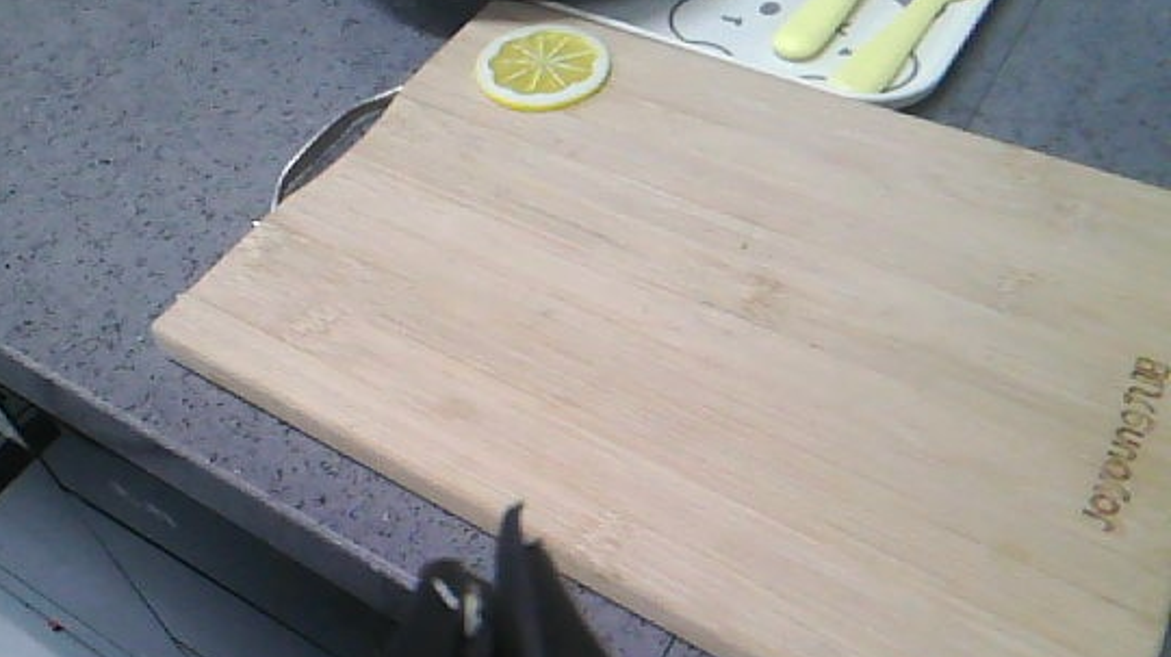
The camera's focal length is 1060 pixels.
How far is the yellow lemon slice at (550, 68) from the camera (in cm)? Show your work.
Actual size ~ 5.8 cm
Edges: (475, 68), (610, 68)
Size in the image = 610 - 475 = 135 px
Distance = focal length * actual size / size in the image = 1060 * 5.8 / 135 = 45.5 cm
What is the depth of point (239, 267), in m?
0.409
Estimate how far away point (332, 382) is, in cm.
37.1
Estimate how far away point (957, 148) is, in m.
0.414
